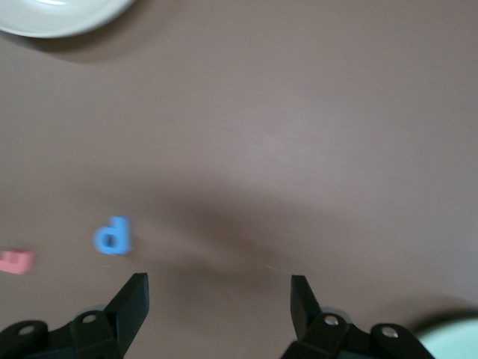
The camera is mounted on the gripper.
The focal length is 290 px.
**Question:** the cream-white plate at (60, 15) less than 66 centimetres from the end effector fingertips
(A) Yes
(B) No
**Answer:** A

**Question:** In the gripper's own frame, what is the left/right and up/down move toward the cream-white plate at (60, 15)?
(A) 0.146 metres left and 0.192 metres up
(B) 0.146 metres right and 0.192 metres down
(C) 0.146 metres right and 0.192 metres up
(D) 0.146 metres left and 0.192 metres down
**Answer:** A

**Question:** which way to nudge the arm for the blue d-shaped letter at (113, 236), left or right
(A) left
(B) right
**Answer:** A

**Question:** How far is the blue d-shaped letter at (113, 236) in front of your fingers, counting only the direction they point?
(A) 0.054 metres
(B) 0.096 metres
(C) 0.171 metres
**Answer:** B

